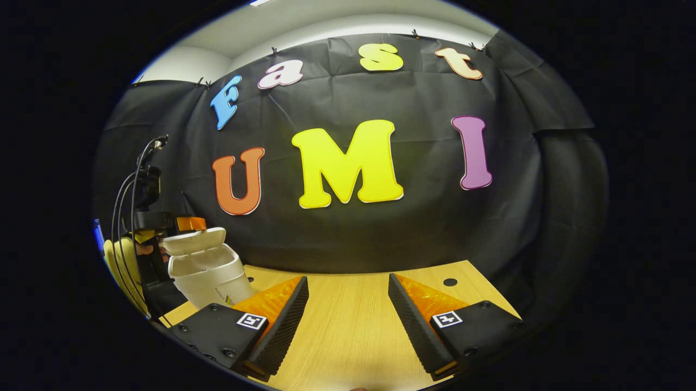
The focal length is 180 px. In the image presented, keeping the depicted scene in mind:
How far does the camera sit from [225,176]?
659mm

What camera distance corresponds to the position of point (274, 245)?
65.2 cm

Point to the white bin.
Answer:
(209, 274)

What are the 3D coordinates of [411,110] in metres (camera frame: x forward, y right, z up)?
(0.508, 0.219, 0.358)

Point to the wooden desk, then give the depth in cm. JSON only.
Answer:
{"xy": [353, 326], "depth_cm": 36.4}

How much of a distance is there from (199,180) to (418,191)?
105.6cm

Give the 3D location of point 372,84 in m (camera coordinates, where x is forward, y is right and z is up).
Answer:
(0.526, 0.090, 0.502)

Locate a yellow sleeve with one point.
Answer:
(122, 261)

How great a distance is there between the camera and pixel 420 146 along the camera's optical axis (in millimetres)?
517

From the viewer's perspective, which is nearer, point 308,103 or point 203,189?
point 308,103

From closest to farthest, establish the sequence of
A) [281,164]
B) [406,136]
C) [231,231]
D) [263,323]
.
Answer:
[263,323], [406,136], [281,164], [231,231]

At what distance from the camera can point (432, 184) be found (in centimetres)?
52.8

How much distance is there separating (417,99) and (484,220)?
1.896 feet

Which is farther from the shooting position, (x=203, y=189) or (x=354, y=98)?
(x=203, y=189)

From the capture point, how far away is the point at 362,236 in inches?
23.59

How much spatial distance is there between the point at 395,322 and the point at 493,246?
55.5 cm

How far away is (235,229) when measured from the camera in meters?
0.675

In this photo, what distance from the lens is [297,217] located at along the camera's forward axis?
2.017 ft

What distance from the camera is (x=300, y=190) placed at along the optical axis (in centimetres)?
59.6

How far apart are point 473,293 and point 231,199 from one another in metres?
1.032
